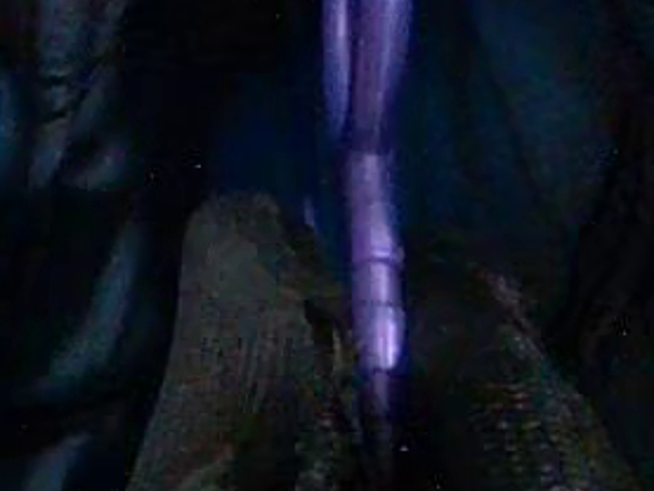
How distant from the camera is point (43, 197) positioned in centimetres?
12.7

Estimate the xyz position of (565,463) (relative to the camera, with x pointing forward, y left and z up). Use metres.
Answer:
(0.062, -0.015, -0.014)

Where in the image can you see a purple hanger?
(367, 90)

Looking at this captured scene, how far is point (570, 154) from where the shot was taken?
0.108m

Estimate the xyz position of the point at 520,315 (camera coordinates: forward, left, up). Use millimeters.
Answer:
(75, -15, -5)

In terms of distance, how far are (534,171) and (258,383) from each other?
0.189ft

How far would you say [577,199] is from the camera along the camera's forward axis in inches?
4.33

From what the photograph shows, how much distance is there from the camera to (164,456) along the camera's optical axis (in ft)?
0.210

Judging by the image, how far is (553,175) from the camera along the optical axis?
11.1cm

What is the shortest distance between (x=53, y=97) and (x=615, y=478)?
0.089 m

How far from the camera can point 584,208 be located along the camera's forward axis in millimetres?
110

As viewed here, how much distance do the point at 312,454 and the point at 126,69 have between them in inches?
3.16

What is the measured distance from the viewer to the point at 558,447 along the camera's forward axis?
0.063 m

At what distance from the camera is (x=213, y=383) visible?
0.067m
